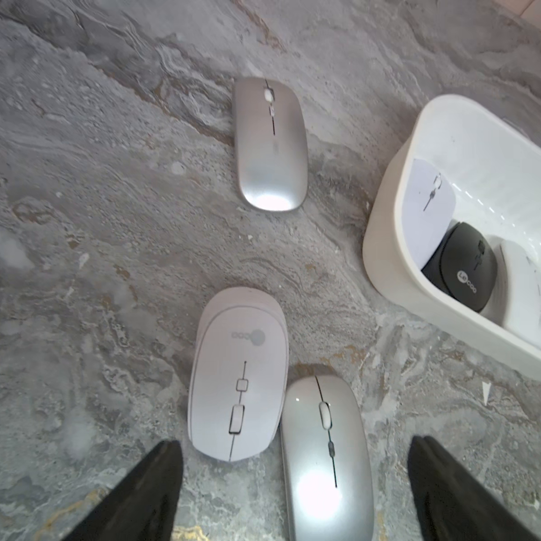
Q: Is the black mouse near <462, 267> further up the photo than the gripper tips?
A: Yes.
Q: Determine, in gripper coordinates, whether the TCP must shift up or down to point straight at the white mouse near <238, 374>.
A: In the tool frame, pointing straight at the white mouse near <238, 374> requires the gripper to move down.
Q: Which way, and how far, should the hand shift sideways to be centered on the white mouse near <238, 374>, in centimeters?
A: Roughly 3.3 centimeters left for the white mouse near <238, 374>.
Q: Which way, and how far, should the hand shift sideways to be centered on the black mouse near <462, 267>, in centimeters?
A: Roughly 13.3 centimeters right for the black mouse near <462, 267>.
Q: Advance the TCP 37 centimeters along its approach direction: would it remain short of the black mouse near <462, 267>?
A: No.
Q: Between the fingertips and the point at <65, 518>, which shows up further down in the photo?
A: The point at <65, 518> is further down in the photo.
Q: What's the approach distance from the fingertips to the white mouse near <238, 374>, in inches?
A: Around 2.8 inches forward.
